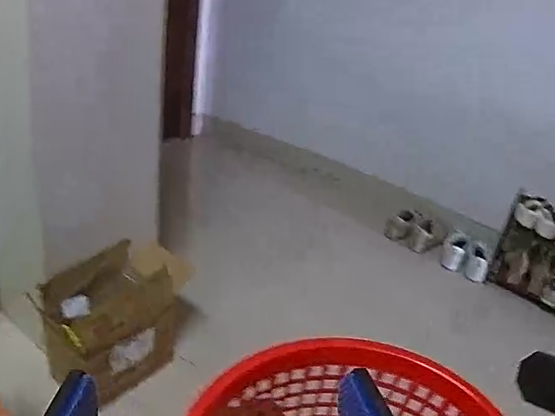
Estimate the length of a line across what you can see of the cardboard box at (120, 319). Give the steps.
Real size ≈ 29.2 cm
Edge pixels: (89, 258), (149, 374)
Size in the image = √((149 - 89)² + (374 - 258)²) = 131 px
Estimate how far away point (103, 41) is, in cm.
86.2
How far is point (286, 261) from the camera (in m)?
1.59
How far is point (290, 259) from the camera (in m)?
1.60
